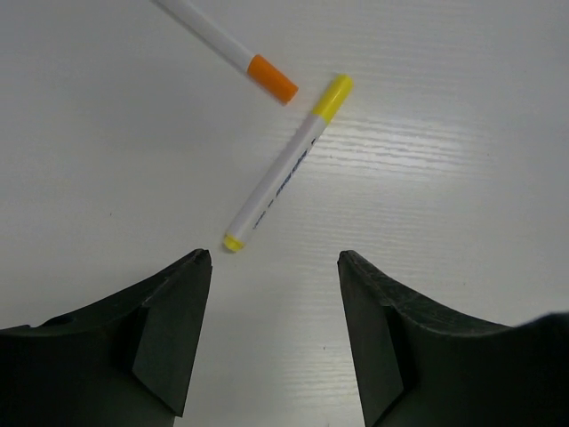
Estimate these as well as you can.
> Before I go further, how long is the yellow-ended pen at <252, 213>, in centimetres? Round it. Leave out the unit.
12
